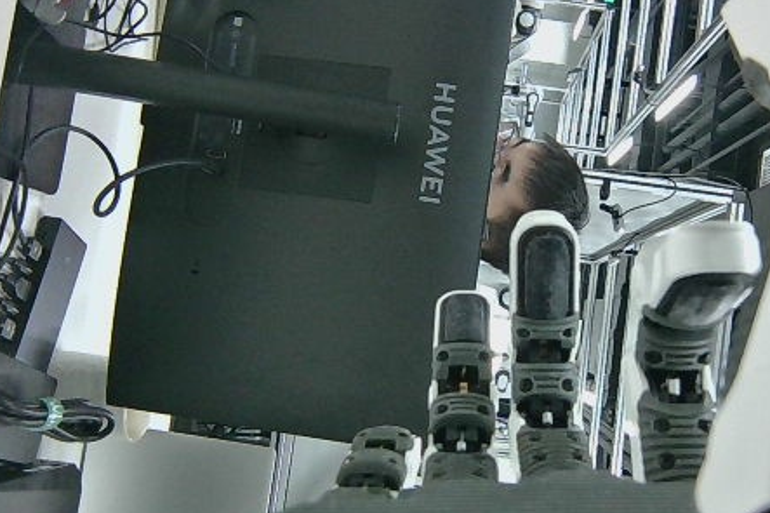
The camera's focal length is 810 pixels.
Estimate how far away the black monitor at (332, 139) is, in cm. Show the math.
True span ≈ 31.9 cm
Edge pixels: (144, 112), (488, 163)
Span in pixels = √((488 − 144)² + (163 − 112)²) = 348 px
Distance = focal length × true span / span in pixels = 810 × 31.9 / 348 = 74.2 cm
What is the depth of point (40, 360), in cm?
76.0
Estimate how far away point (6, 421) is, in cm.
64.3
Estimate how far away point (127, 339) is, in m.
0.717
